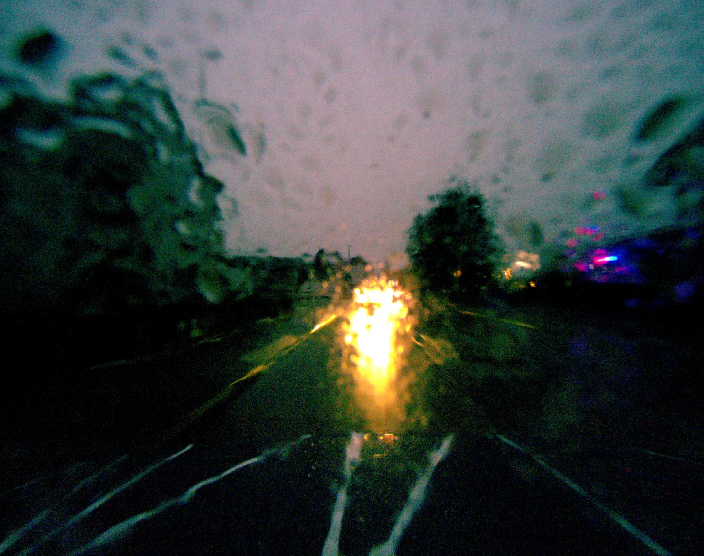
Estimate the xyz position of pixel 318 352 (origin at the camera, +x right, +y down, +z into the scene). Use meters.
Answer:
(-0.92, 2.07, 7.61)

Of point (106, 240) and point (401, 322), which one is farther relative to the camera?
point (401, 322)

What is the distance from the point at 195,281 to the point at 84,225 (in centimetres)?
700

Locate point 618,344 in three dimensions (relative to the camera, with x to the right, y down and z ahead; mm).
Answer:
(8098, 2016, 8184)

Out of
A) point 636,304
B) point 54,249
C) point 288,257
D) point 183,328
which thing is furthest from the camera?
point 288,257

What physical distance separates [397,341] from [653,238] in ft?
53.7

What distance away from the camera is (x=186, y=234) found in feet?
53.7

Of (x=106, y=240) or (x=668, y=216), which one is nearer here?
(x=106, y=240)

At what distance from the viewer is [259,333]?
10539mm

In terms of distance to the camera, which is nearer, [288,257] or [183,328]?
[183,328]

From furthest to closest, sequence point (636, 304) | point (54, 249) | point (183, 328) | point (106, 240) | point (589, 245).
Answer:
point (589, 245) > point (636, 304) > point (106, 240) > point (54, 249) > point (183, 328)

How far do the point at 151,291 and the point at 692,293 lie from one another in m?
24.4

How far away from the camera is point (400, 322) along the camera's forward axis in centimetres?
1348

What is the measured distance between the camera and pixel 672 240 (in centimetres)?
1319

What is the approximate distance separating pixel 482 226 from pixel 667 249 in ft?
75.1

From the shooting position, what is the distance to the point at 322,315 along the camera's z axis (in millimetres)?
17201

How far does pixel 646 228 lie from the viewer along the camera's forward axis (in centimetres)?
1472

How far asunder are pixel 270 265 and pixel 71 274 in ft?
161

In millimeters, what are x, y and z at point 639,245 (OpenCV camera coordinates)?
(15463, -1733, 14793)

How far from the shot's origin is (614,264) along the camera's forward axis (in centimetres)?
2127

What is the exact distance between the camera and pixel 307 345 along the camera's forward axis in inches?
339

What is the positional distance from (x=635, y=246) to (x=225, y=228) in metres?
20.4

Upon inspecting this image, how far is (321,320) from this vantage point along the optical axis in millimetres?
14790
